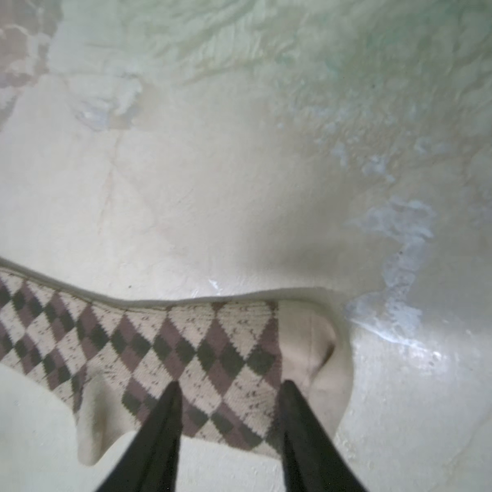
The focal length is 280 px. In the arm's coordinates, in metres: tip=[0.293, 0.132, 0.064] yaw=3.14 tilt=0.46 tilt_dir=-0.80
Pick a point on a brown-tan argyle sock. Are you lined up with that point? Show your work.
Brown-tan argyle sock: pixel (105, 352)
Going straight down, the gripper lands at: (261, 343)
Offset right in the picture ≈ -0.104 m
Offset up in the picture ≈ -0.026 m
Picture right, in the arm's axes = (cos(yaw), sin(yaw)) = (cos(3.14), sin(3.14)) = (-1.000, 0.002)
Picture up, in the arm's axes = (-sin(yaw), cos(yaw)) = (-0.002, -1.000)
Move = offset right × picture right + offset up × picture up = -0.104 × (-1.000, 0.002) + (-0.026) × (-0.002, -1.000) = (0.104, 0.026) m
Goal = tip + move = (0.293, 0.132) + (0.104, 0.026) = (0.397, 0.158) m
Distance to move = √(0.104² + 0.026²) = 0.107 m
Lined up (within 0.02 m)? 0.107 ≥ 0.02, so no
